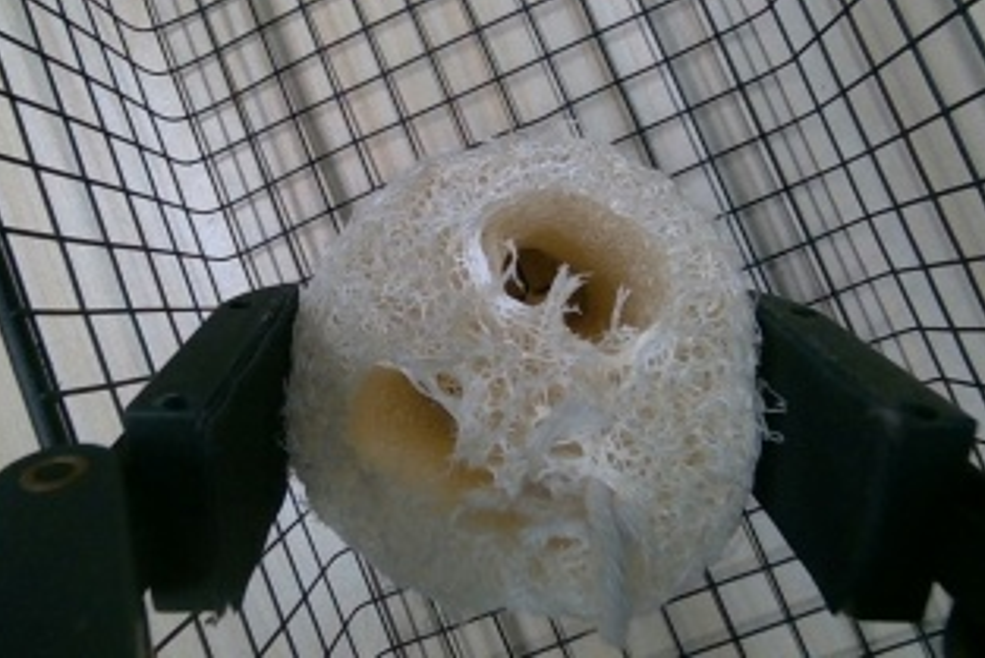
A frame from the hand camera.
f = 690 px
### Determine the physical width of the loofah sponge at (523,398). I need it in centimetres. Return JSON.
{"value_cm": 5.4}

